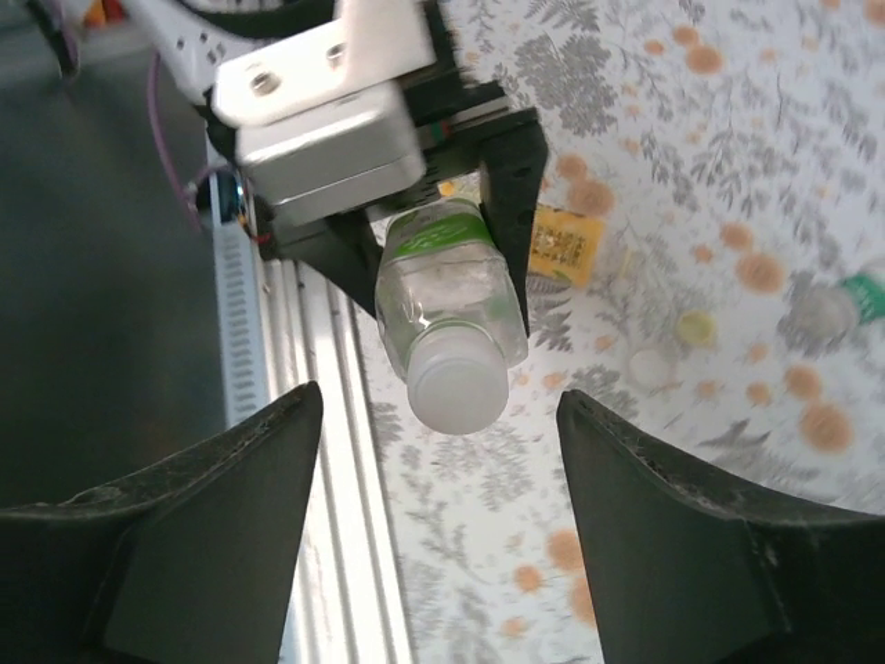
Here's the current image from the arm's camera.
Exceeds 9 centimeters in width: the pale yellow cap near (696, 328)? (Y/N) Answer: N
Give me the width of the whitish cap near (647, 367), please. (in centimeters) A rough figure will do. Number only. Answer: 4
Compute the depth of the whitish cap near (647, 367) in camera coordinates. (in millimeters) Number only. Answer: 482
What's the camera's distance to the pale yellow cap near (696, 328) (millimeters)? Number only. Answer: 490
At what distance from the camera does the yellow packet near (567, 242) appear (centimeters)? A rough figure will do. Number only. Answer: 47
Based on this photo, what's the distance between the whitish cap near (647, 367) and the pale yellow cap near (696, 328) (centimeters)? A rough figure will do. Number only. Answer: 6
